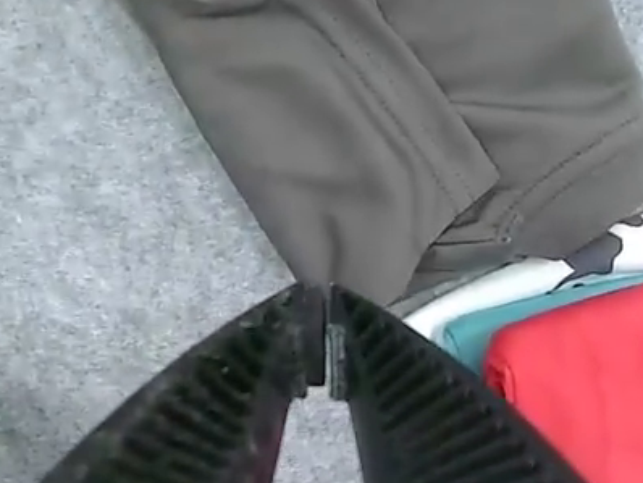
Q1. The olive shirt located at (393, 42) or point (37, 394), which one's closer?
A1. olive shirt located at (393, 42)

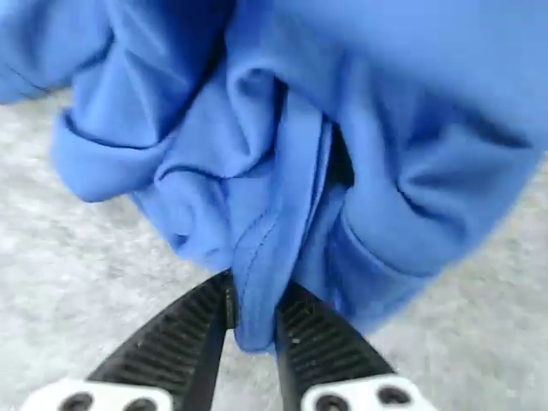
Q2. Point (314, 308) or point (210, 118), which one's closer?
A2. point (314, 308)

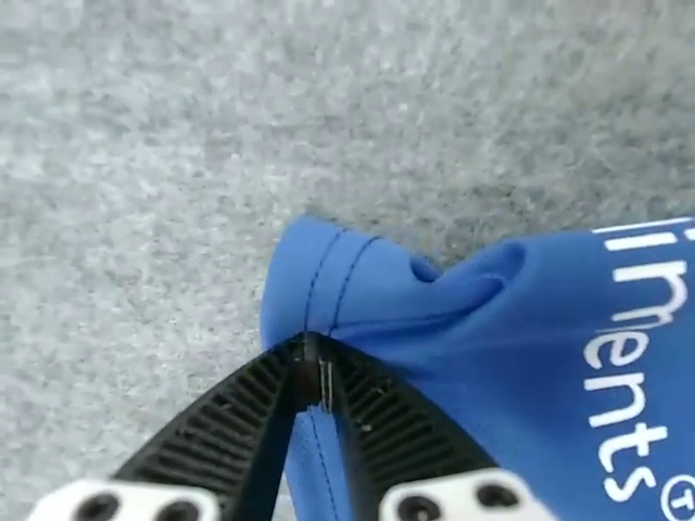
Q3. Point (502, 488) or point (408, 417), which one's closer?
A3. point (502, 488)

